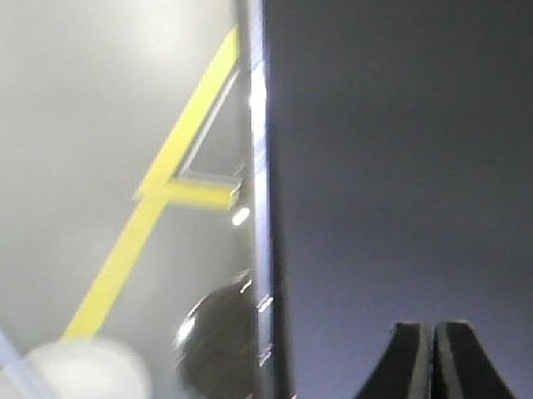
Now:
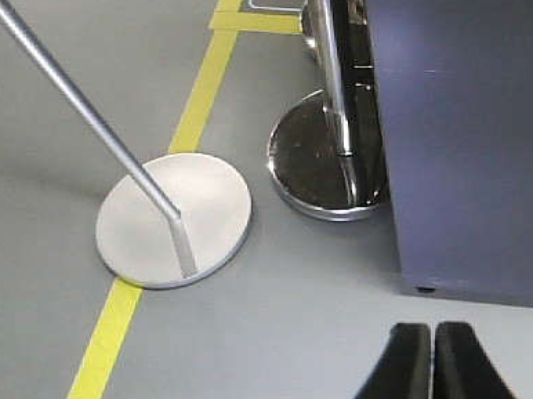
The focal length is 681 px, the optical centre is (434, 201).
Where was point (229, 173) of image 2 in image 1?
[128, 367]
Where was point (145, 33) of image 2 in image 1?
[64, 196]
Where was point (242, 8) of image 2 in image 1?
[174, 177]
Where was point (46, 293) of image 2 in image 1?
out of view
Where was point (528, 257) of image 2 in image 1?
out of view
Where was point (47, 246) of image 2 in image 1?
out of view
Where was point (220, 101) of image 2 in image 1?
[133, 278]
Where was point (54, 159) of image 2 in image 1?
out of view
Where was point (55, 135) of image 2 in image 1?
out of view
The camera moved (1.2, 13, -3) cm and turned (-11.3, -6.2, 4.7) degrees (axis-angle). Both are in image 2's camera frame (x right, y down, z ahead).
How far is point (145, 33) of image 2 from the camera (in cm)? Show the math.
Match in image 1: (64, 196)
Lens distortion: small
With the camera's turn undone = (64, 196) rotated by (11.3, 6.2, -4.7) degrees = (145, 90)
Parallax in y = 90 - 33 = 57 px
Pixels from centre = 90 - 201 = -111 px
Depth = (focal length × move down - pixels from centre × move ahead) / parallax = (681 × 13 - (-111) × (-3)) / 57 = (8853 - 333) / 57 = 8520 / 57 = 149.5 cm
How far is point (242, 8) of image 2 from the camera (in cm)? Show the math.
Match in image 1: (174, 177)
Lens distortion: small
With the camera's turn undone = (174, 177) rotated by (11.3, 6.2, -4.7) degrees = (244, 62)
Parallax in y = 62 - 8 = 54 px
Pixels from centre = 62 - 201 = -139 px
Depth = (focal length × move down - pixels from centre × move ahead) / parallax = (681 × 13 - (-139) × (-3)) / 54 = (8853 - 417) / 54 = 8436 / 54 = 156.2 cm
